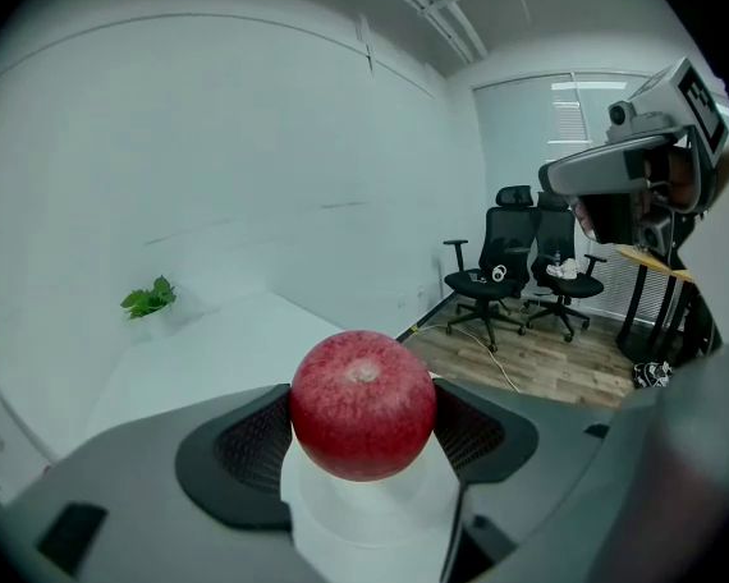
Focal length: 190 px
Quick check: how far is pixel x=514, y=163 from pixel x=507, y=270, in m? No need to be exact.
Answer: 1.15 m.
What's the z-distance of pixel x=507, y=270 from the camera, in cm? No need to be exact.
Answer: 134 cm.
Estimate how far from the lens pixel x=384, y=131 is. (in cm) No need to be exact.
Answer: 99 cm.
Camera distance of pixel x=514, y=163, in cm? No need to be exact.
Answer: 143 cm.
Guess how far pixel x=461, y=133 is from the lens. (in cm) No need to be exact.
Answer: 166 cm.
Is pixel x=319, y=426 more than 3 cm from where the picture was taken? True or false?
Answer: True.
